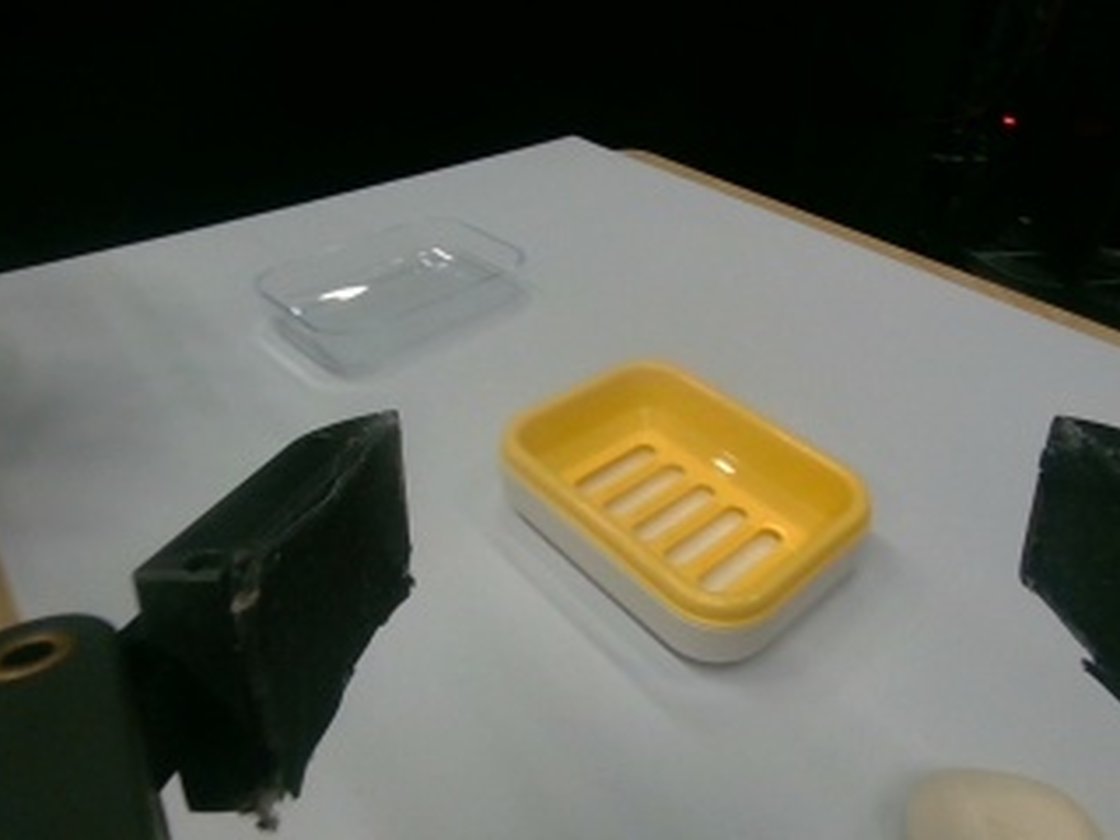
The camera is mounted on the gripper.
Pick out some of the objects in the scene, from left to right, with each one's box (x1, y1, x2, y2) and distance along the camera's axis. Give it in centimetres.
1. clear plastic tray: [256, 220, 525, 378], 45.0 cm
2. yellow soap dish: [500, 360, 872, 662], 30.3 cm

